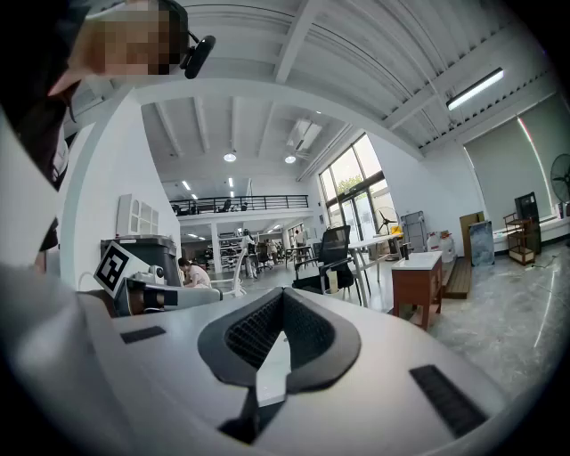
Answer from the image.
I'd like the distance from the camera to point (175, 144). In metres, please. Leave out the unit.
4.36

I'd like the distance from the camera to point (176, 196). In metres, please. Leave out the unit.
5.62

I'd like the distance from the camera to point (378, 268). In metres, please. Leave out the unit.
1.92

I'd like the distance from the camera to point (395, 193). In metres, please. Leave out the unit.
3.20

